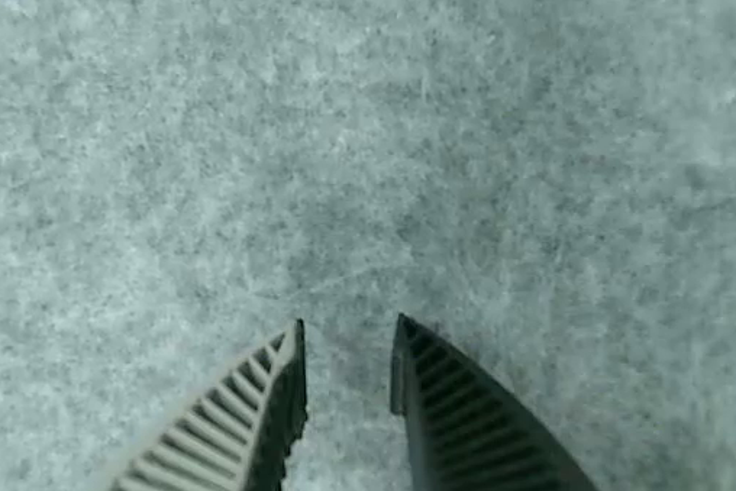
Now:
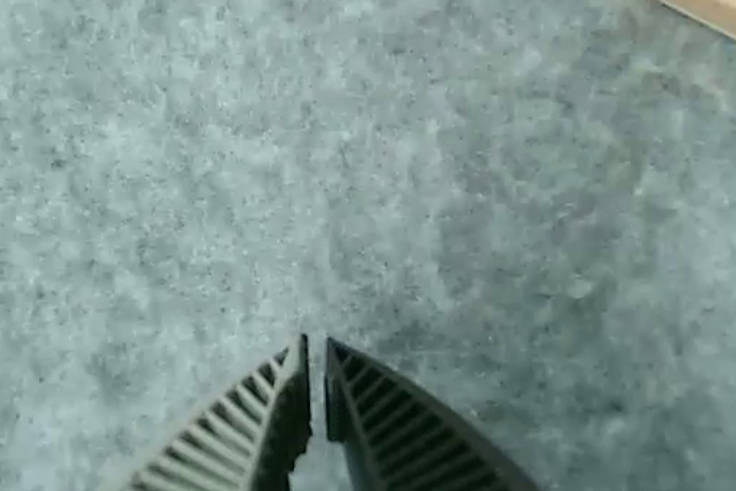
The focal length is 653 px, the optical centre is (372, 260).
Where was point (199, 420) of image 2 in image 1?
on the gripper
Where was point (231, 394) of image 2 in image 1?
on the gripper
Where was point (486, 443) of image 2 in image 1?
on the gripper
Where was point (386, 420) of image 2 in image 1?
on the gripper
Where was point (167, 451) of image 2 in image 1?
on the gripper
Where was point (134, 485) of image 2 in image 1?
on the gripper
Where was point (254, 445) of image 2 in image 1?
on the gripper
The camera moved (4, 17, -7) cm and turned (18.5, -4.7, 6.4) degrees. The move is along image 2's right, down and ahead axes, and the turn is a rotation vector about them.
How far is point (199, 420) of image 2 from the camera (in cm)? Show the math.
Match in image 1: it moves with the camera, so can't triangulate
Depth: about 10.0 cm
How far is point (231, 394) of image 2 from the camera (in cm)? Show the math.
Match in image 1: it moves with the camera, so can't triangulate
Depth: about 10.7 cm
